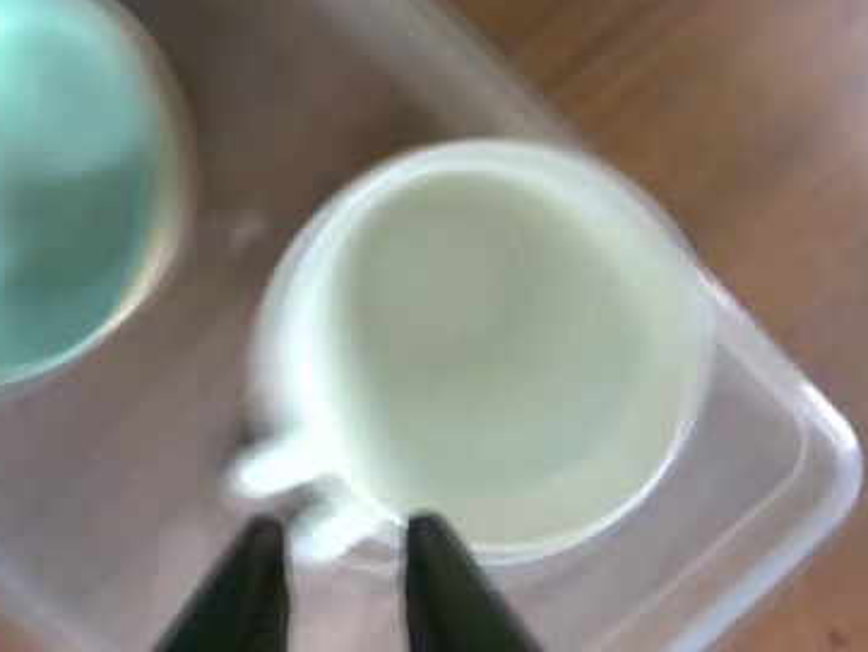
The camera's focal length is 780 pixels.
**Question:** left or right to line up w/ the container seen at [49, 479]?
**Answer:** left

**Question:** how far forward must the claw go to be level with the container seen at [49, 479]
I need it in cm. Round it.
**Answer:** 18

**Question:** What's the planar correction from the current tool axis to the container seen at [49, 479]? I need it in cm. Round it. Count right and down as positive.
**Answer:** -12, 14

